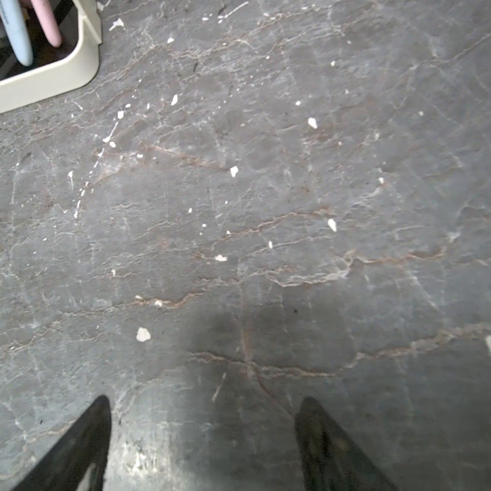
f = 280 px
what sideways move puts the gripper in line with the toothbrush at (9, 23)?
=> 0.121 meters to the left, approximately.
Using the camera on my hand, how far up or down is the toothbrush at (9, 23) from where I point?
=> A correction of 0.126 meters up.
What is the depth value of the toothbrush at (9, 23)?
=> About 0.167 meters from the camera.
